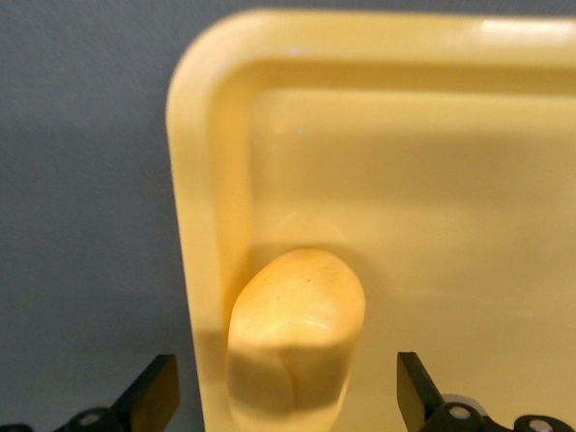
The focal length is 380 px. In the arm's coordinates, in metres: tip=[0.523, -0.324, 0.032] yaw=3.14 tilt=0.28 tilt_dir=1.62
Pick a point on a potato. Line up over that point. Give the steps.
Potato: pixel (295, 359)
Going straight down, the gripper lands at: (288, 377)
Error right in the picture ≈ 0.004 m
Error up in the picture ≈ 0.018 m
Picture right, in the arm's axes = (cos(yaw), sin(yaw)) = (cos(3.14), sin(3.14)) = (-1.000, 0.002)
Picture up, in the arm's axes = (-sin(yaw), cos(yaw)) = (-0.002, -1.000)
Move = error right · picture right + error up · picture up = 0.004 · (-1.000, 0.002) + 0.018 · (-0.002, -1.000) = (-0.004, -0.018) m
Goal = tip + move = (0.523, -0.324) + (-0.004, -0.018) = (0.519, -0.342) m
Length of the move = √((-0.004)² + (-0.018)²) = 0.018 m
Lined up before moving (within 0.02 m)? 0.018 < 0.02, so yes
